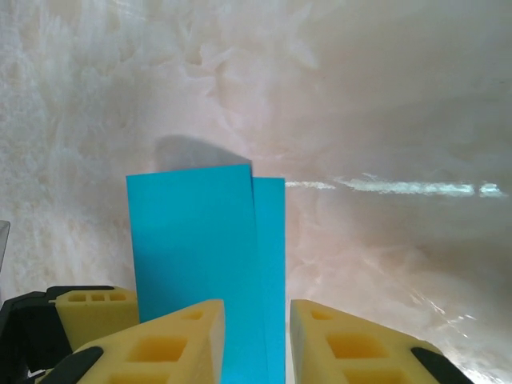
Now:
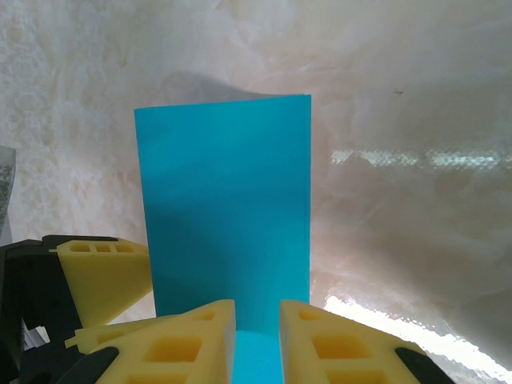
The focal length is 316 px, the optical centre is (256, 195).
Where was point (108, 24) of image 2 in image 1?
[109, 88]
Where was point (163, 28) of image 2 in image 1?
[160, 102]
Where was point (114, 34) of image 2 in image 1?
[114, 97]
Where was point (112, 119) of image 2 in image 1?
[110, 171]
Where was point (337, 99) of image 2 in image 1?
[304, 185]
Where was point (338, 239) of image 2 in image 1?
[307, 297]
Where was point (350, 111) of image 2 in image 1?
[314, 195]
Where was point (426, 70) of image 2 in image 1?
[369, 173]
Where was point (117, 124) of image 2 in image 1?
[114, 176]
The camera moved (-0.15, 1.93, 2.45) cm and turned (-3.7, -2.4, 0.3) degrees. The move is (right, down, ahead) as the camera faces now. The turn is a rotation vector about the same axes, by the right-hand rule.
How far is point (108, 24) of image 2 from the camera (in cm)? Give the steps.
Same point in image 1: (109, 88)
Lens distortion: small
Without the rotation = (109, 88) rotated by (3.7, 2.4, -0.3) degrees = (121, 68)
Disparity in y = 68 - 24 = 44 px
Pixels from centre = 68 - 195 = -127 px
Depth = (focal length * move down - pixels from centre * move ahead) / disparity = (316 * 1.93 - (-127) * 2.45) / 44 = (609.88 - (-311.15)) / 44 = 921.03 / 44 = 20.9 cm
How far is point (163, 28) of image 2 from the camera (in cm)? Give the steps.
Same point in image 1: (160, 102)
Lens distortion: small
Without the rotation = (160, 102) rotated by (3.7, 2.4, -0.3) degrees = (172, 81)
Disparity in y = 81 - 28 = 53 px
Pixels from centre = 81 - 195 = -114 px
Depth = (focal length * move down - pixels from centre * move ahead) / disparity = (316 * 1.93 - (-114) * 2.45) / 53 = (609.88 - (-279.3)) / 53 = 889.18 / 53 = 16.8 cm
